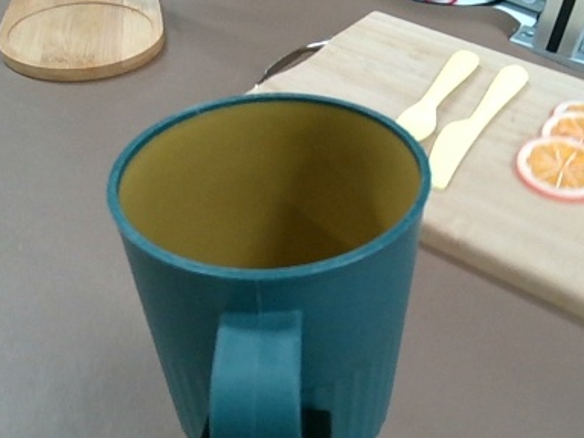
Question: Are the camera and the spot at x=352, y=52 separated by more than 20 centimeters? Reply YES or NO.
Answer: YES

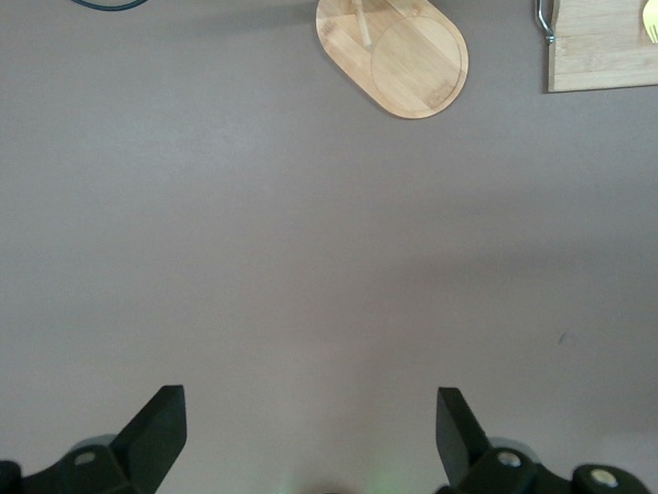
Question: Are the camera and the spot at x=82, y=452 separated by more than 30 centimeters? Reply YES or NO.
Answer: NO

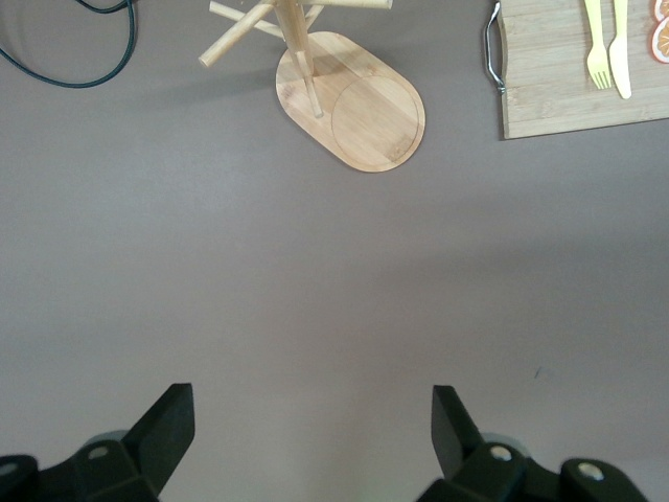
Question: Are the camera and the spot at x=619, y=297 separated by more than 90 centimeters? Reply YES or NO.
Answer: NO

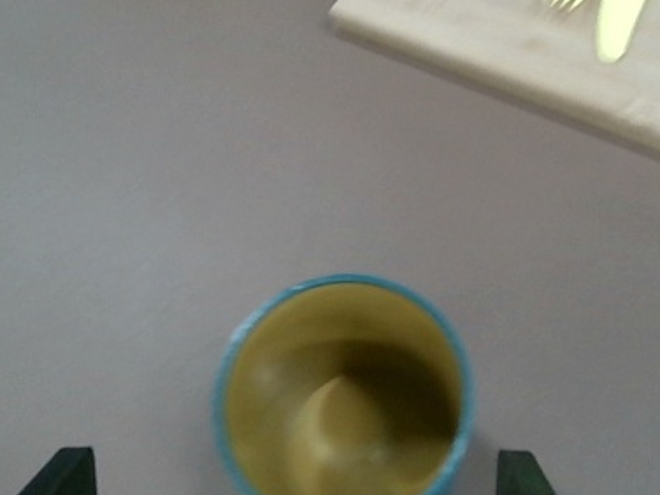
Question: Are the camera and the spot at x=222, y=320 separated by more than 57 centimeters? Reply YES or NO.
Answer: NO

